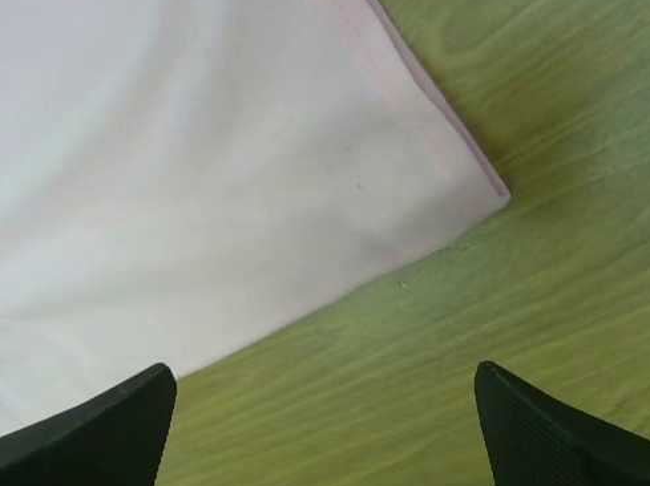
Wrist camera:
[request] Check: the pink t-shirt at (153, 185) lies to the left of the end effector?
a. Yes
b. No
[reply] a. Yes
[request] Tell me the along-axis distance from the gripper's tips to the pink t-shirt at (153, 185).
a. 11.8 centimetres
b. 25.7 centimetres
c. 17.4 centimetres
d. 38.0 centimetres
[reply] a. 11.8 centimetres
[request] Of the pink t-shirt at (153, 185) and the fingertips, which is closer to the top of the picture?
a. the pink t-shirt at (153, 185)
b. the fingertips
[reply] a. the pink t-shirt at (153, 185)
